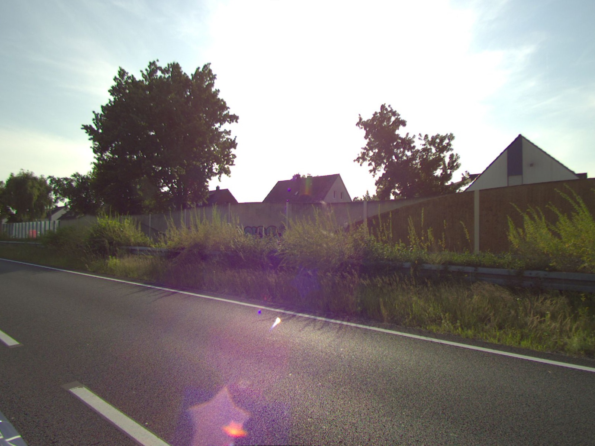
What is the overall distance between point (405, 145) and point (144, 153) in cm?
2503

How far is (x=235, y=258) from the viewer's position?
11268mm

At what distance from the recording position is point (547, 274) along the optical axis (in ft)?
21.6

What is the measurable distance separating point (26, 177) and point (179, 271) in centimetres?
8305

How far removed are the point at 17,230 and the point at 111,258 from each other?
70697 mm

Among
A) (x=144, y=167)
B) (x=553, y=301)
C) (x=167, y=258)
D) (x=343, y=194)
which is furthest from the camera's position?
(x=343, y=194)

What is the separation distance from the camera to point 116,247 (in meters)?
15.6

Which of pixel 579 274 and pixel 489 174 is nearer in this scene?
pixel 579 274

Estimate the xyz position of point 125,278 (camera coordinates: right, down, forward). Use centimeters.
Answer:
(-554, 175, 1166)

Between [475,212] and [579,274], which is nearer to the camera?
[579,274]

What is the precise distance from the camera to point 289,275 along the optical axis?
30.5 ft

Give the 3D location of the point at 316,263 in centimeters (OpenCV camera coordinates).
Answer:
(47, 100, 939)

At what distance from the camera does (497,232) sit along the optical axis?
18150 mm

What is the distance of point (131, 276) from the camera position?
1156 cm

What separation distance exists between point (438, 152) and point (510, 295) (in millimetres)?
17952

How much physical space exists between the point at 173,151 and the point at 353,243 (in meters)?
32.5

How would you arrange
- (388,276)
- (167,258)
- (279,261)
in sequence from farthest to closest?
(167,258), (279,261), (388,276)

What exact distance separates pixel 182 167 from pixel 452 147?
97.6 ft

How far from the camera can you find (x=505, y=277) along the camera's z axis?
274 inches

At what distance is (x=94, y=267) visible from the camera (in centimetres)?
1326

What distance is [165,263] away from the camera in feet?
41.5

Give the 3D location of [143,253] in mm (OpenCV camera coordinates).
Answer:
(-6149, 1174, 14451)

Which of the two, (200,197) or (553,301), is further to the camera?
(200,197)
